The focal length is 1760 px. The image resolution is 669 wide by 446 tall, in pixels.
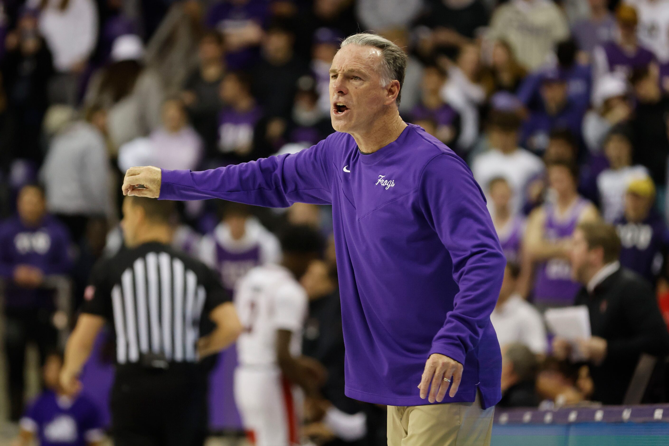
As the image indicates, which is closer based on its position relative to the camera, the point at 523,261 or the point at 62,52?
the point at 523,261

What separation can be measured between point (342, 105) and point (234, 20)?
20.2 metres

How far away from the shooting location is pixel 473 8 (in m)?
24.4

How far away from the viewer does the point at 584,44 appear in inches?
914

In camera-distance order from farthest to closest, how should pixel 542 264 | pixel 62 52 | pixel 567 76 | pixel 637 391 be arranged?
pixel 62 52 → pixel 567 76 → pixel 542 264 → pixel 637 391

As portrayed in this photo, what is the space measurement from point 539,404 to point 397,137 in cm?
628

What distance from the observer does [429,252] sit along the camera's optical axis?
6227 millimetres

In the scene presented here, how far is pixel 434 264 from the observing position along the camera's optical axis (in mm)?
6207

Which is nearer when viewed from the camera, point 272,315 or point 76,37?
point 272,315

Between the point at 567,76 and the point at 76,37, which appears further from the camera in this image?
the point at 76,37

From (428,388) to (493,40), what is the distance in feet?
57.6

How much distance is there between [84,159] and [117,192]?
0.79m

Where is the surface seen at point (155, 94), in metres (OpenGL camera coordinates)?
(-2.44, 1.75, -24.02)

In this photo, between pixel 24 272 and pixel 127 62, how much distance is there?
633 cm

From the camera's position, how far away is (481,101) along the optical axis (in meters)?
22.1

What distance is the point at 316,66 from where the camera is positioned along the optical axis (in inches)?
930

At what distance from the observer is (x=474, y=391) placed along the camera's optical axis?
6.18 meters

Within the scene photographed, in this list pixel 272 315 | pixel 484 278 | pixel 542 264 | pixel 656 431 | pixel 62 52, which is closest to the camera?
pixel 484 278

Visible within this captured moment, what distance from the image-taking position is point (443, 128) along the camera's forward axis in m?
21.0

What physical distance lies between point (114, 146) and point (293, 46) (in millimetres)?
3341

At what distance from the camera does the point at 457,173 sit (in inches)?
240

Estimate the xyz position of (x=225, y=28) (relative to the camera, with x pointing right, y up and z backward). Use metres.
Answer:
(-1.64, 2.91, -26.41)

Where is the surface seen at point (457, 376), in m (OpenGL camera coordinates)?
(0.40, -0.49, -5.68)
